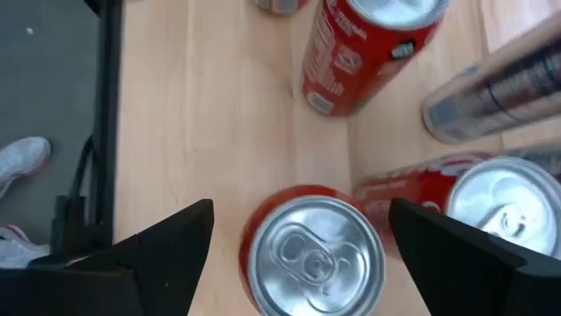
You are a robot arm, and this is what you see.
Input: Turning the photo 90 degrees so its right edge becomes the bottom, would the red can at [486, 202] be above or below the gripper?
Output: below
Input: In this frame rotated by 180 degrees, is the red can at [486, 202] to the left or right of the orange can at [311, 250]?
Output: left
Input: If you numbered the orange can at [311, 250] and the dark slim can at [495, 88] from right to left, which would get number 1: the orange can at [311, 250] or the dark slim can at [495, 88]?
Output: the dark slim can
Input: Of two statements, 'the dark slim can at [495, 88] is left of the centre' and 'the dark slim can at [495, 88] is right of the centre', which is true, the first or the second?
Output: the second
